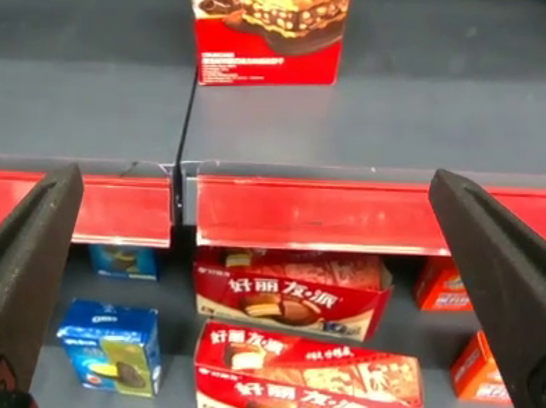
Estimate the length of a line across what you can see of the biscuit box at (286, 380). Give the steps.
True size ≈ 22.0 cm
Endpoints: (195, 364), (422, 406)
Apparent size = √((422 − 195)² + (406 − 364)²) = 231 px
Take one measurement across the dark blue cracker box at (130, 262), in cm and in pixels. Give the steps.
True size ≈ 8.8 cm
Endpoints: (92, 259), (155, 264)
Apparent size = √((155 − 92)² + (264 − 259)²) = 63 px
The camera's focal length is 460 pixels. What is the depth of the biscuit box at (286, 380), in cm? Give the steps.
Depth = focal length × true size / apparent size = 460 × 22.0 / 231 = 43.8 cm
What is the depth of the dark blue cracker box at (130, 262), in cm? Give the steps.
Depth = focal length × true size / apparent size = 460 × 8.8 / 63 = 64.3 cm
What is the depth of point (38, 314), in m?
0.093
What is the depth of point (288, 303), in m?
0.560
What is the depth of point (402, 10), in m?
0.403
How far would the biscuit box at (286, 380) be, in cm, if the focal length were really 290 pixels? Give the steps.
Depth = focal length × true size / apparent size = 290 × 22.0 / 231 = 27.6 cm
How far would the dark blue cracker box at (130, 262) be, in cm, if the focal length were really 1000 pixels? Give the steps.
Depth = focal length × true size / apparent size = 1000 × 8.8 / 63 = 139.7 cm
